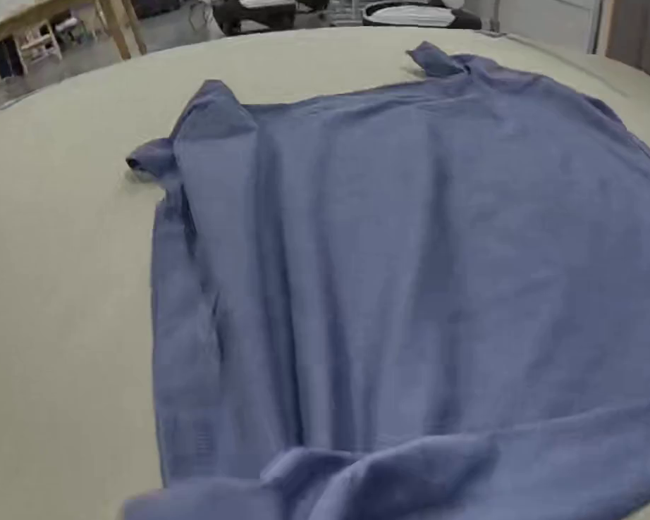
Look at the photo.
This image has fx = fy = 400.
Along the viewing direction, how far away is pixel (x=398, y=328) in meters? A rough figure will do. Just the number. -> 0.20
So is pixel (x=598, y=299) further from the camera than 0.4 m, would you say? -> No.
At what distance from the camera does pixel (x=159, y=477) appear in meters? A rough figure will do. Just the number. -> 0.14
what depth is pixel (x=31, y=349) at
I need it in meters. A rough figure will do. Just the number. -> 0.20
